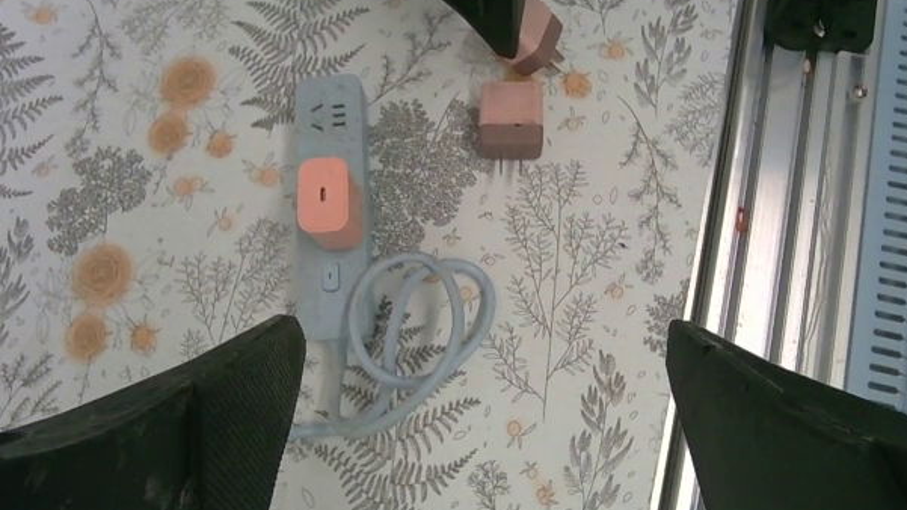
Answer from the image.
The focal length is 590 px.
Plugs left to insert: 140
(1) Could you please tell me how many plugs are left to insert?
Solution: There are 140 plugs left to insert.
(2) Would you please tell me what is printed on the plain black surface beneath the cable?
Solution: The surface is actually pale rather than plain black, and it is printed with ferns, flowers and other plants.
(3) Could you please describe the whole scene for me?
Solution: A power strip with a coiled cable lies on a surface patterned with ferns and flowers, with a pinkish-orange plug adapter in it and two similar ones nearby. Dark gripper parts show at the edges of the view. Metal rails and a slotted light blue-grey panel run along the right side.
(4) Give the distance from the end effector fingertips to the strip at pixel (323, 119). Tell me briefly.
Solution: The Euclidean distance from the gripper fingertips to the strip at pixel (323, 119) is 275 mm.
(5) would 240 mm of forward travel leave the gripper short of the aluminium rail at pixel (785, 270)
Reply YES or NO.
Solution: NO
